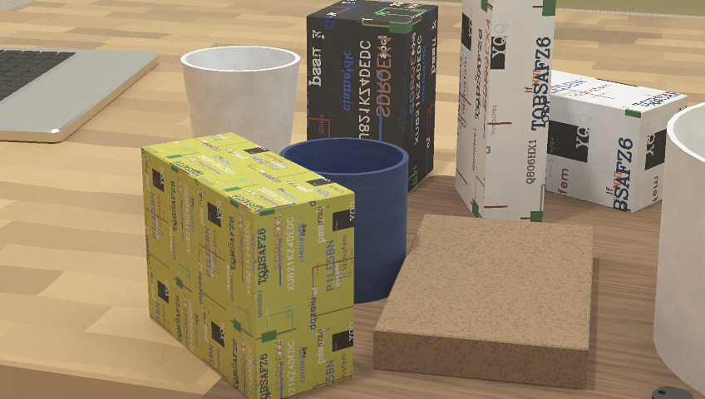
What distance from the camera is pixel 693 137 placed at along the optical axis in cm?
67.2

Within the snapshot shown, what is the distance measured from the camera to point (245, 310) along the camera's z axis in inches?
22.70

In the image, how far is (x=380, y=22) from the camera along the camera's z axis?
83.9cm

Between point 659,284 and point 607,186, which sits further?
point 607,186

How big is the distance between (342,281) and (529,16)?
0.264 m

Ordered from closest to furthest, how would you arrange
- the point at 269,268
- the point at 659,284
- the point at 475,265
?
the point at 269,268 → the point at 659,284 → the point at 475,265

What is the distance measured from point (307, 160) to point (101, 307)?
0.149 meters

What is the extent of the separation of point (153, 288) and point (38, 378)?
7.9 cm

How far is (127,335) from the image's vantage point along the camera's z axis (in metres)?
0.658

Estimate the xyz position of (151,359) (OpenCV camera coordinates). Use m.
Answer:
(-0.103, 0.082, 0.631)

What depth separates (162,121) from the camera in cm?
106.6

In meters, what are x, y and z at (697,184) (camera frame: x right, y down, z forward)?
(0.162, -0.007, 0.580)

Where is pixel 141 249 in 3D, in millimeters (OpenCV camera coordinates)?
(-133, 32, 777)

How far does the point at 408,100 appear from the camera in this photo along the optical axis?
2.818ft

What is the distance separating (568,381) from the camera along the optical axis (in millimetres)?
603

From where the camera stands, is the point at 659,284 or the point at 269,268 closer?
the point at 269,268

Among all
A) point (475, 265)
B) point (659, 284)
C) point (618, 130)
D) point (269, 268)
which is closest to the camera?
point (269, 268)

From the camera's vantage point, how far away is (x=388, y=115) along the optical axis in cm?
85.8

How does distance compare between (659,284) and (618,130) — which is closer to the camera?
(659,284)

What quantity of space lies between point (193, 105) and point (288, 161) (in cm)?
20.7

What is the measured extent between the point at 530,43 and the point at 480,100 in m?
0.053

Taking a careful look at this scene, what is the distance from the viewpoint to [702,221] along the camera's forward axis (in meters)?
0.580
